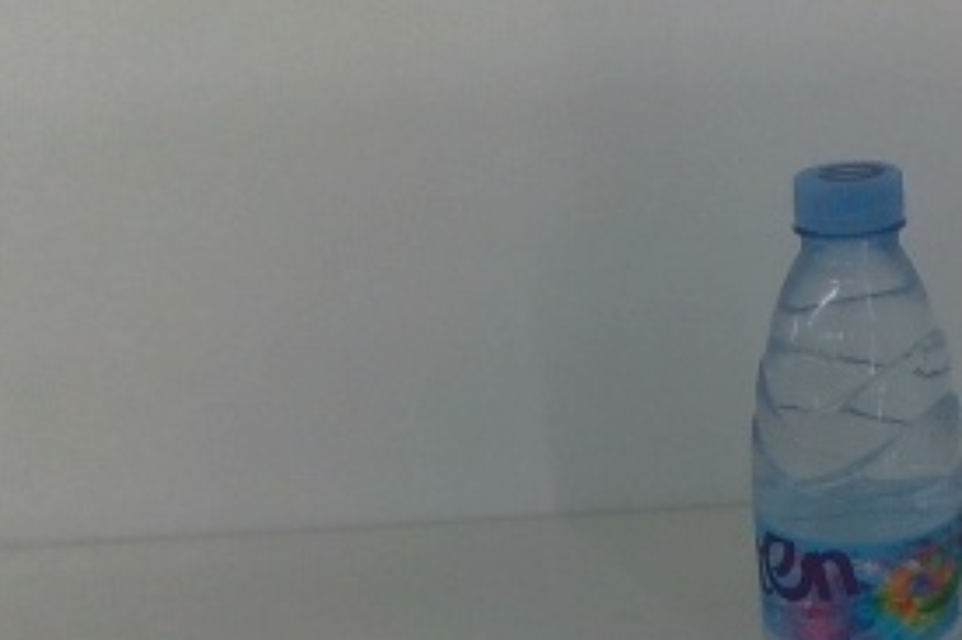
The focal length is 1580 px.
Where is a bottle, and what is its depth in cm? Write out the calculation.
Position in the image: (858, 417)
Edges: (753, 435), (960, 435)
Size in the image = 960 - 753 = 207 px
True size ≈ 6.2 cm
Distance from the camera = focal length · true size / size in the image = 1580 · 6.2 / 207 = 47.3 cm
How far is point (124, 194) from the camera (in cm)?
60.3
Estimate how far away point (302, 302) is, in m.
0.62
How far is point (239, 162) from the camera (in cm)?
59.7
